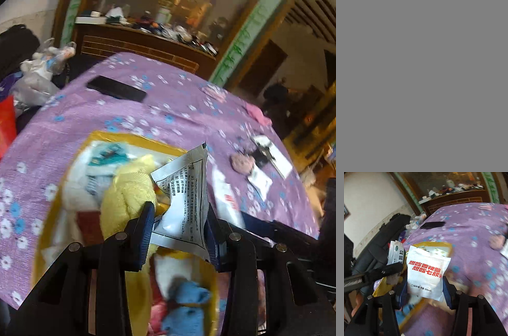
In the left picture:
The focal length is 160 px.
[request] Which lies at the greater depth: the pink round plush located at column 242, row 163 or the yellow plush toy located at column 125, row 194?
[reply] the pink round plush
[request] Identify whichever of the cluttered wooden cabinet located at column 147, row 39 and the point at column 294, row 73 lies farther from the camera.
[reply] the point at column 294, row 73
[request] Who's closer to the camera, the white medicine sachet located at column 184, row 196 or the point at column 99, row 157?
[reply] the white medicine sachet located at column 184, row 196
[request] How far is the pink cloth located at column 256, row 112 from me, looking through this camera (cm)?
[reply] roughly 65.6 centimeters
[request] Say the depth of the black phone located at column 117, row 89. I need it in cm.
[reply] roughly 36.0 centimeters
[request] Figure out whether the point at column 206, row 99 or the yellow box located at column 55, row 214 is nearer the camera.
[reply] the yellow box located at column 55, row 214
[request] Check if the point at column 225, row 251 is closer to camera than the point at column 142, row 208. Answer yes or no.
[reply] yes
